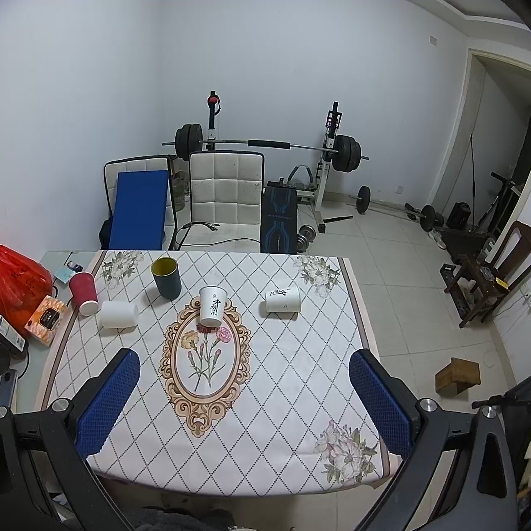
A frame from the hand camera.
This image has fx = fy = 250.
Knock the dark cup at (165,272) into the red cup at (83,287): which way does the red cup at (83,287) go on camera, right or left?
left
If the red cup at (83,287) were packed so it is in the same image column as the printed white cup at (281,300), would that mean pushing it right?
yes
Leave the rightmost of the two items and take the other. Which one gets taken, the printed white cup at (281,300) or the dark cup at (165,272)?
the dark cup
